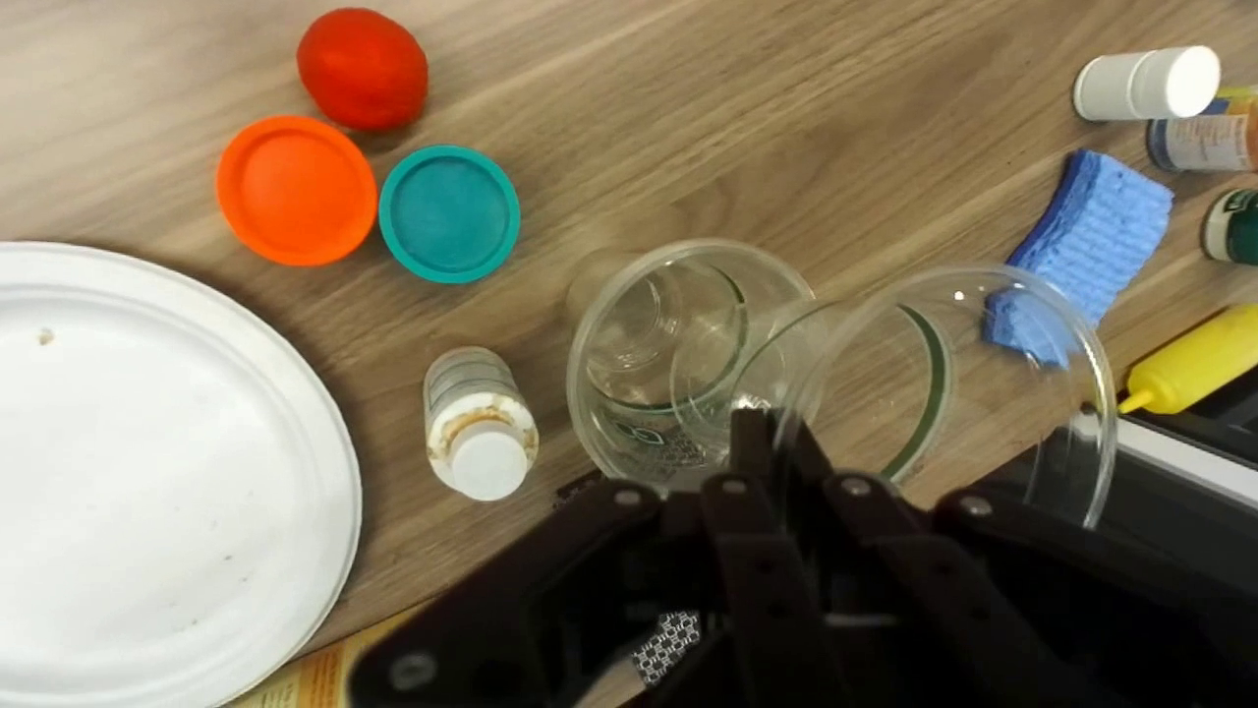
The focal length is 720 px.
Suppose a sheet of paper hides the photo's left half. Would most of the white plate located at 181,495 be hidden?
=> yes
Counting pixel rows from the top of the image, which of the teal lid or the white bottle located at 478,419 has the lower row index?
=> the teal lid
